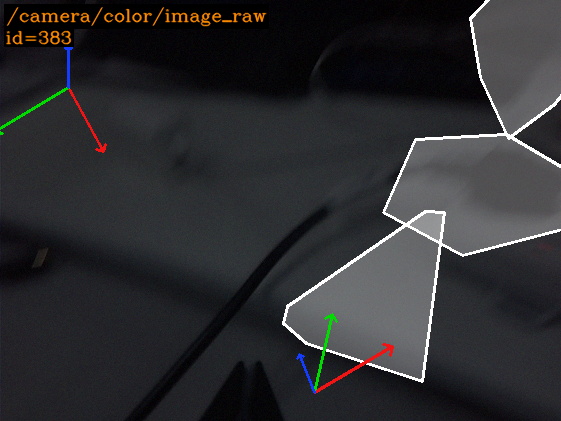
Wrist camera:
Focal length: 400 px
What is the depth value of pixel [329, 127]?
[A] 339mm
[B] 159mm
A
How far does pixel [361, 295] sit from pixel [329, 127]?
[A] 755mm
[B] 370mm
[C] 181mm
C
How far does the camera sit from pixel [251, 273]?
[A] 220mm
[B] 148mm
A
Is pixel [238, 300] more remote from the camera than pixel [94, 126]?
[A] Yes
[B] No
B
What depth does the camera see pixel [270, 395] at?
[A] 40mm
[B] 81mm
B
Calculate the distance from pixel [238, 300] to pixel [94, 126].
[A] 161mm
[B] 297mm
B
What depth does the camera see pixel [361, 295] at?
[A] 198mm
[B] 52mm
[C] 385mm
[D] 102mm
A
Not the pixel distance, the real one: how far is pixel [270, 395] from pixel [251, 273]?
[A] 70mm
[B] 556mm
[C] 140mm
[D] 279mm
C
